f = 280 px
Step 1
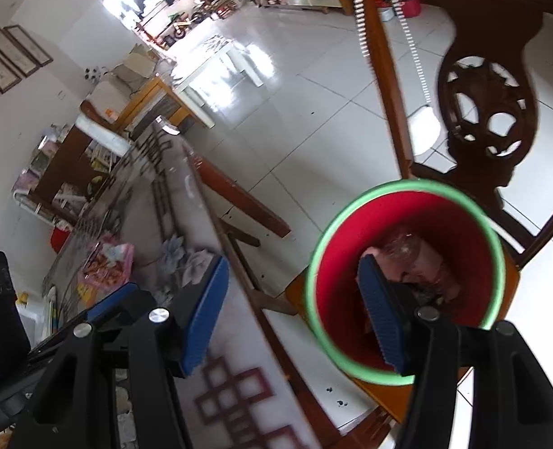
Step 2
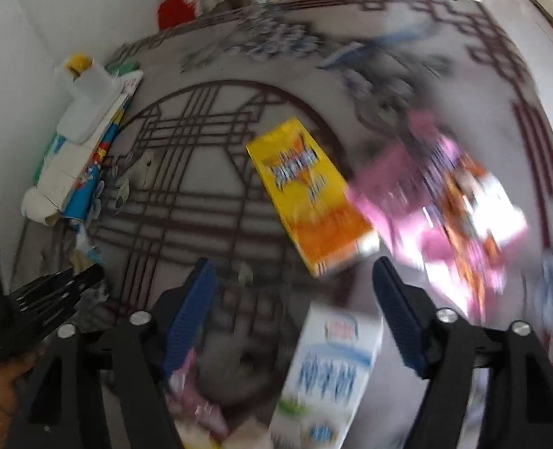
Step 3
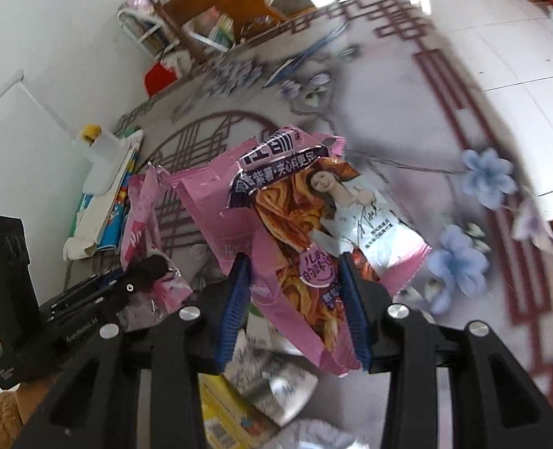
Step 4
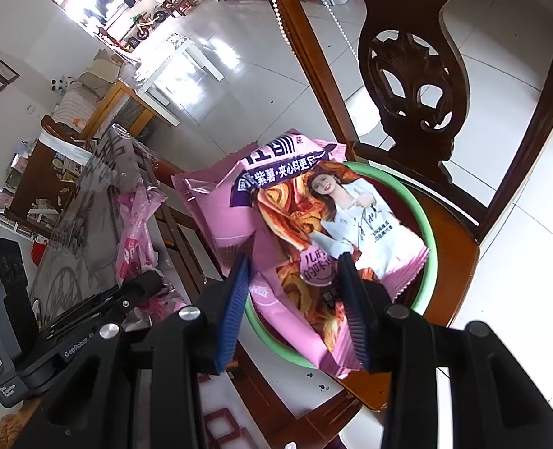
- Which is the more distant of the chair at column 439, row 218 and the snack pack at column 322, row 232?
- Between the snack pack at column 322, row 232 and the chair at column 439, row 218, the one that lies farther from the camera is the chair.
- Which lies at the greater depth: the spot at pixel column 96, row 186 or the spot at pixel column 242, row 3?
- Of the spot at pixel column 96, row 186 and the spot at pixel column 242, row 3, the one with the larger depth is the spot at pixel column 242, row 3.
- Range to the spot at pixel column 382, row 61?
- Measured from the camera, the spot at pixel column 382, row 61 is 11.6 inches away.
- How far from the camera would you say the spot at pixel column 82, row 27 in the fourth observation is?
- Relative to the camera, the spot at pixel column 82, row 27 in the fourth observation sits at a depth of 88.3 inches.
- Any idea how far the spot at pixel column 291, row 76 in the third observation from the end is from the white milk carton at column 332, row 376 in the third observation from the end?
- The distance from the spot at pixel column 291, row 76 in the third observation from the end to the white milk carton at column 332, row 376 in the third observation from the end is 12.9 inches.
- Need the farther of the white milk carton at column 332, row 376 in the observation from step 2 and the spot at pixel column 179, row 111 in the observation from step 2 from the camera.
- Depth comparison of the white milk carton at column 332, row 376 in the observation from step 2 and the spot at pixel column 179, row 111 in the observation from step 2: the farther is the spot at pixel column 179, row 111 in the observation from step 2.
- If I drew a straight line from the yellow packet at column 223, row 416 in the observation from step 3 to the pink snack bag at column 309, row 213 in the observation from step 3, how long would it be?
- The distance separating the yellow packet at column 223, row 416 in the observation from step 3 and the pink snack bag at column 309, row 213 in the observation from step 3 is roughly 8.5 inches.
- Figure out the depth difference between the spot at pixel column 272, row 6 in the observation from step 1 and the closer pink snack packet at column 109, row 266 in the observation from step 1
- Depth-wise, the spot at pixel column 272, row 6 in the observation from step 1 exceeds the pink snack packet at column 109, row 266 in the observation from step 1 by 91.9 inches.
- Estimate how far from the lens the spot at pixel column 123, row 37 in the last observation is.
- The range from the camera to the spot at pixel column 123, row 37 in the last observation is 152.3 inches.
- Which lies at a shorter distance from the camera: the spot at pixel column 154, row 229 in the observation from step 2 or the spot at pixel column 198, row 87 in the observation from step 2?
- Between the spot at pixel column 198, row 87 in the observation from step 2 and the spot at pixel column 154, row 229 in the observation from step 2, the nearer to the camera turns out to be the spot at pixel column 154, row 229 in the observation from step 2.
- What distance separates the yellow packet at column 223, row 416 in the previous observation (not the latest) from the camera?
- Along the camera's viewing axis, the yellow packet at column 223, row 416 in the previous observation (not the latest) is 8.3 inches out.
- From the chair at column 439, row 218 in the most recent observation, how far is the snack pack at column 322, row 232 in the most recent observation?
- Going straight from the chair at column 439, row 218 in the most recent observation to the snack pack at column 322, row 232 in the most recent observation covers 18.6 inches.
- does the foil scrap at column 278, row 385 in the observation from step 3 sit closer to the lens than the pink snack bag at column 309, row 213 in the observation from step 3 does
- No.
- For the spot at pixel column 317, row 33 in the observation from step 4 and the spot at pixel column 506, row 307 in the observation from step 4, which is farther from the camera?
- Comparing the spot at pixel column 506, row 307 in the observation from step 4 and the spot at pixel column 317, row 33 in the observation from step 4, the more distant object is the spot at pixel column 317, row 33 in the observation from step 4.
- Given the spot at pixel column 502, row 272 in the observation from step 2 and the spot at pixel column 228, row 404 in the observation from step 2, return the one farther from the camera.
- As for the spot at pixel column 502, row 272 in the observation from step 2 and the spot at pixel column 228, row 404 in the observation from step 2, the farther away is the spot at pixel column 228, row 404 in the observation from step 2.
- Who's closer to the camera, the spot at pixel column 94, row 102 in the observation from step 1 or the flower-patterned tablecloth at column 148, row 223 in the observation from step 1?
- Measured from the camera, the closer of the spot at pixel column 94, row 102 in the observation from step 1 and the flower-patterned tablecloth at column 148, row 223 in the observation from step 1 is the flower-patterned tablecloth at column 148, row 223 in the observation from step 1.
